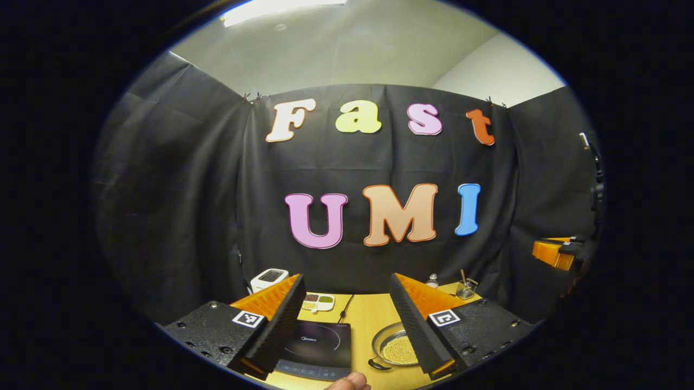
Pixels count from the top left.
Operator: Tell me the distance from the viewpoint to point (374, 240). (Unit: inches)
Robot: 29.9 inches
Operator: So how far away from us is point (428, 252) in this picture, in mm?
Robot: 726 millimetres
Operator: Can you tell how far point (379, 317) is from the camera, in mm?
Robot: 552 millimetres
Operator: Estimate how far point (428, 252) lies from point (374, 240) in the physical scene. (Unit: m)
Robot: 0.276 metres
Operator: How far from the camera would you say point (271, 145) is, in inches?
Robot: 33.5 inches
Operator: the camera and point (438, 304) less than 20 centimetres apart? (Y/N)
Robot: Y
